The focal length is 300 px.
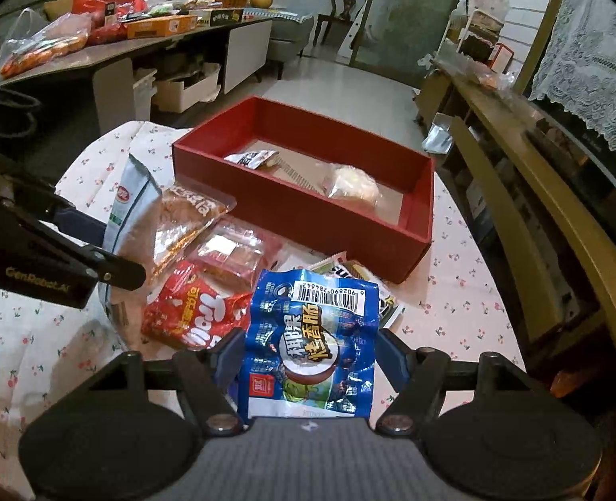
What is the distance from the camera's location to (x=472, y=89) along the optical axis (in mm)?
791

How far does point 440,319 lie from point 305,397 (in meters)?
0.217

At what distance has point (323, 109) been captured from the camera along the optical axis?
50.88 inches

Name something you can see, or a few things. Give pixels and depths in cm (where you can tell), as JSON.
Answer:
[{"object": "red box", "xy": [307, 219], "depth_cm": 28.6}, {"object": "red packet", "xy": [191, 311], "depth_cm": 21.7}, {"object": "orange snack bag", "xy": [187, 219], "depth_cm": 26.8}, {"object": "clear pink pack", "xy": [235, 259]}, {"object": "blue sausage packet", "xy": [311, 339], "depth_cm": 12.9}]

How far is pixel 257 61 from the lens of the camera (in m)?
1.224

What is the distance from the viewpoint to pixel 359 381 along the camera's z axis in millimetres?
124

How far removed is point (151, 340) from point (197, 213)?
12.6 cm

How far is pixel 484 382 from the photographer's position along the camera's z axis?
0.066 meters

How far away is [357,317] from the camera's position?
13.6cm

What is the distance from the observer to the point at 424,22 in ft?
5.931

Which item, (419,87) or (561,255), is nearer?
(561,255)

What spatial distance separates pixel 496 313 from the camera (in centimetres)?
30.6

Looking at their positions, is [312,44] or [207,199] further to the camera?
[312,44]

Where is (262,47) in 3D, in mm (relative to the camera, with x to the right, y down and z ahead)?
(-222, -996, 1197)

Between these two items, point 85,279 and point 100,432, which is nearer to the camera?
point 100,432

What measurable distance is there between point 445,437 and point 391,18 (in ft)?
9.134

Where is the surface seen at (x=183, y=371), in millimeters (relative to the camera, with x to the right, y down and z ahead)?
(-36, 34, 75)

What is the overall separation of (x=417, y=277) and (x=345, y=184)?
5.14 inches
